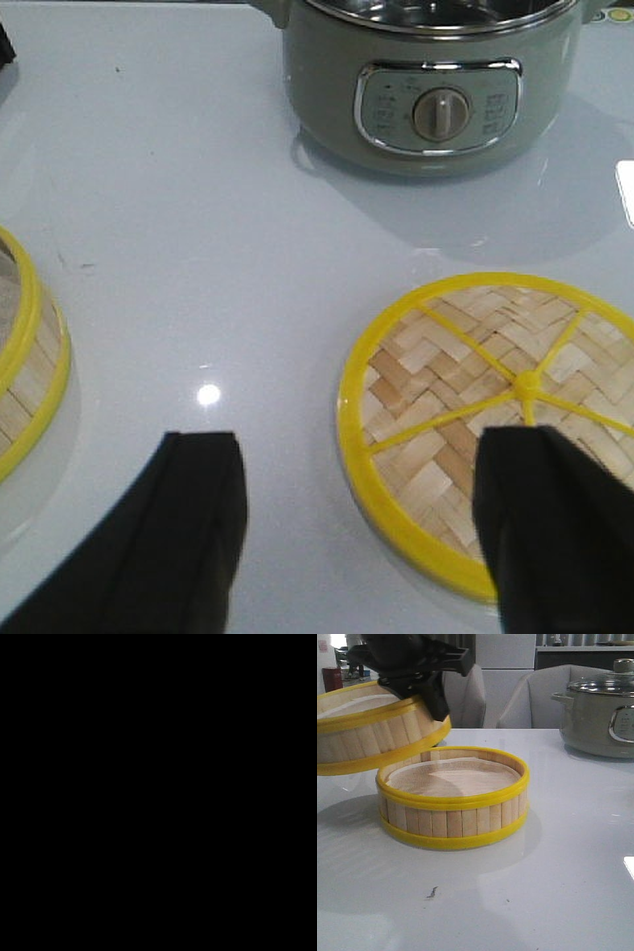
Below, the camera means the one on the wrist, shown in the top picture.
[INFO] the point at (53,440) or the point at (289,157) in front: the point at (53,440)
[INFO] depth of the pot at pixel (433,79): 45 cm
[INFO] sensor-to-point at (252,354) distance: 45 cm
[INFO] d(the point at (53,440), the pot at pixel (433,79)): 35 cm
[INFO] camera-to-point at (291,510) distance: 39 cm
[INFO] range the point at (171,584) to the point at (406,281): 42 cm
